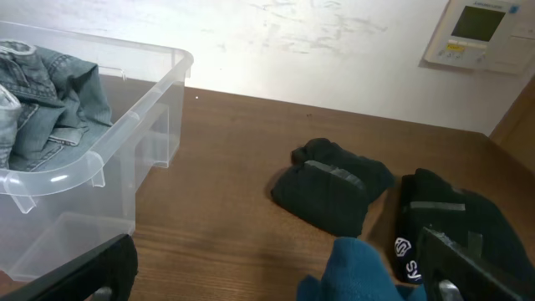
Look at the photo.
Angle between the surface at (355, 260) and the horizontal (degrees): 14°
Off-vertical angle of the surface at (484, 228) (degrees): 87°
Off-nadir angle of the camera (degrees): 57°
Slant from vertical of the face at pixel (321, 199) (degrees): 73°
